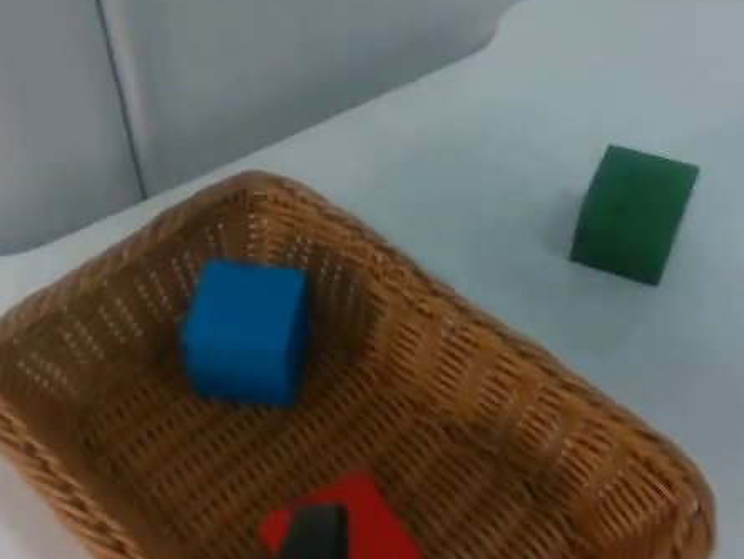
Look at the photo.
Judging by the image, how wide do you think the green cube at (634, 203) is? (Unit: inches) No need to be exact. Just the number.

2

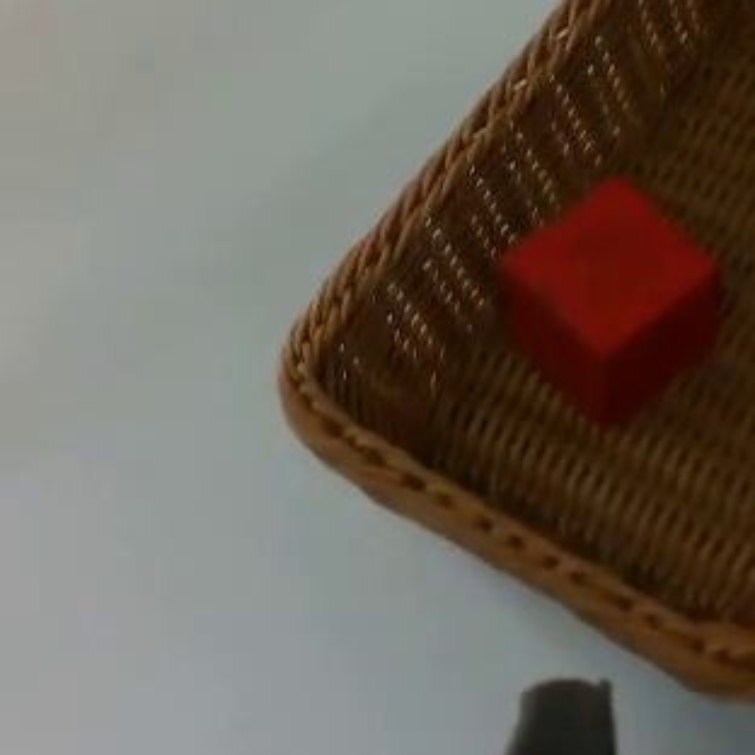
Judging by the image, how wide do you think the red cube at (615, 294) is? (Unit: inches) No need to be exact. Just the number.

3

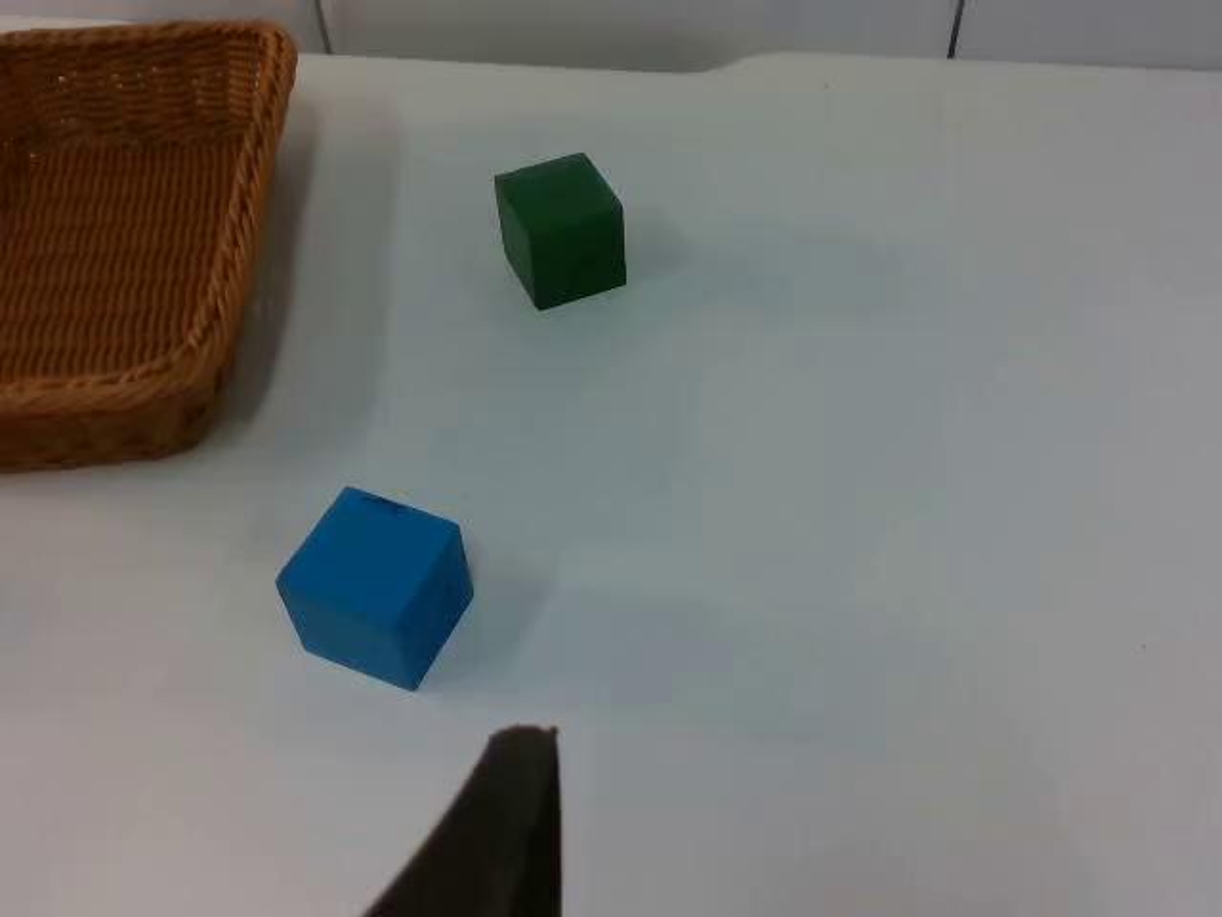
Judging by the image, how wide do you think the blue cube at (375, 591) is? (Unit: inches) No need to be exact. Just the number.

3

